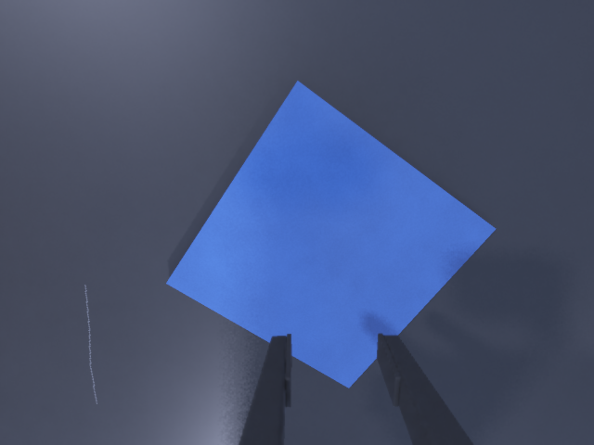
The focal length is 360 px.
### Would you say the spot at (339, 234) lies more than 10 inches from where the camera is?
no

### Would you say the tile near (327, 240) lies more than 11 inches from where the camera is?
no

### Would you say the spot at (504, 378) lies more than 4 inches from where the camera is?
yes

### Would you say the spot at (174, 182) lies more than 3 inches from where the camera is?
yes

